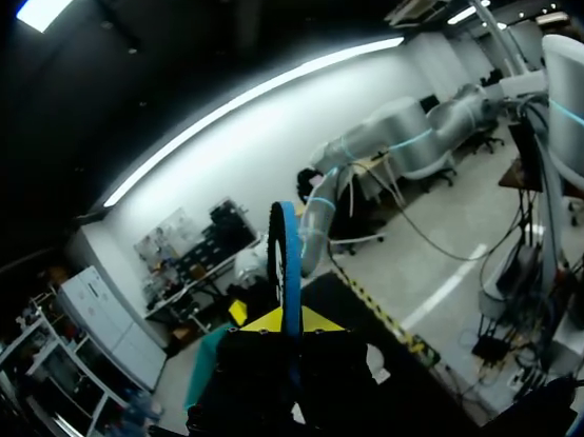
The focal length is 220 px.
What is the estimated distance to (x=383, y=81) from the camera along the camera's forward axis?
3.364 meters

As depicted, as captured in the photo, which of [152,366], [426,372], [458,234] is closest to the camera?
[426,372]

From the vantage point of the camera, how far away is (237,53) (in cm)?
220.4

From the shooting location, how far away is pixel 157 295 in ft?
9.920

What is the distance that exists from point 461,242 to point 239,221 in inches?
99.81

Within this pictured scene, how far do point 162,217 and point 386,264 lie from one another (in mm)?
3225

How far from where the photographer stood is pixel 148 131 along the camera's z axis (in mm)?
2551

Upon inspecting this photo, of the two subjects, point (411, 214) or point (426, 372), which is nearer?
point (426, 372)

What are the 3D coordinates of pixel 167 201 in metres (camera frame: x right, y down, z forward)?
(-1.967, -0.275, 3.114)

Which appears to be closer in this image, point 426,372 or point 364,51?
point 426,372

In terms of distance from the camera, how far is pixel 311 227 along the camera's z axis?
0.672 m

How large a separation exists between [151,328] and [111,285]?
0.929 meters

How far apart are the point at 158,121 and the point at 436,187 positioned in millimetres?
4163

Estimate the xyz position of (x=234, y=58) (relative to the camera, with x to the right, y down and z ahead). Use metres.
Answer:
(-0.825, -2.293, 2.505)

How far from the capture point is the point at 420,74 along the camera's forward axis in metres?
3.420

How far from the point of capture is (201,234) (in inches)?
113.99

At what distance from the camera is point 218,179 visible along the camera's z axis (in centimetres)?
320.3

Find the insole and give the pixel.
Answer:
[285, 260]
